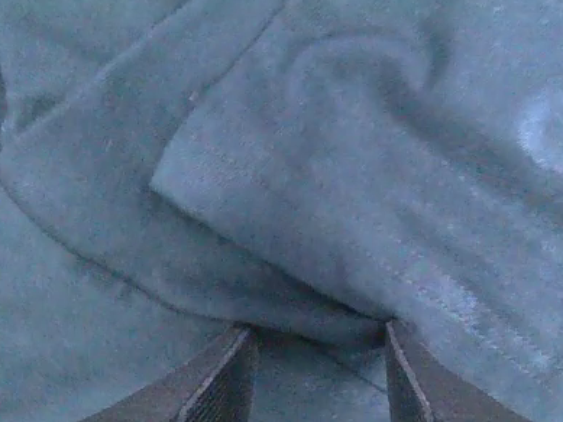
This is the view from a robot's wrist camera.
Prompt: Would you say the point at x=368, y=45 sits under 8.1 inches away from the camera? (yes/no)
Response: Yes.

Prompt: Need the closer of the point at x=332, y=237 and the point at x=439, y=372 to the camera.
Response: The point at x=439, y=372.

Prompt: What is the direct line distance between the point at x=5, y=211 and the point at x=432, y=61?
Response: Roughly 4.3 inches.

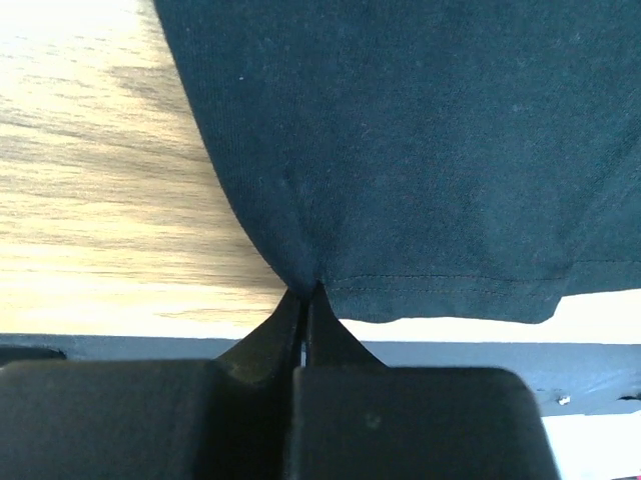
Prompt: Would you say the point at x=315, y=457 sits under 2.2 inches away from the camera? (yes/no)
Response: Yes.

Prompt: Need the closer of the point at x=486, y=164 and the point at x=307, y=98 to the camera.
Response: The point at x=307, y=98.

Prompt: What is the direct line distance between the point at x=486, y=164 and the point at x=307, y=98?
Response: Roughly 2.3 inches.

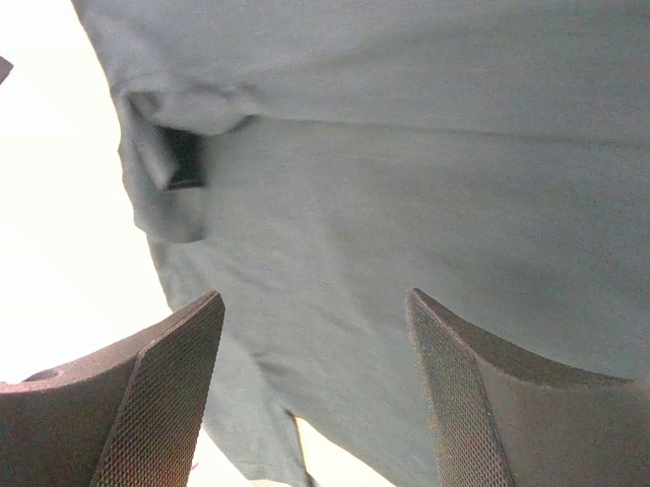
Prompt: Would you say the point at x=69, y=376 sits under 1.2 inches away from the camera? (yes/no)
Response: No.

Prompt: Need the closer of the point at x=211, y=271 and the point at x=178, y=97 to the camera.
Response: The point at x=178, y=97.

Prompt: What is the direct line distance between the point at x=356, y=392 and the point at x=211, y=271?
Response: Roughly 7.2 inches.

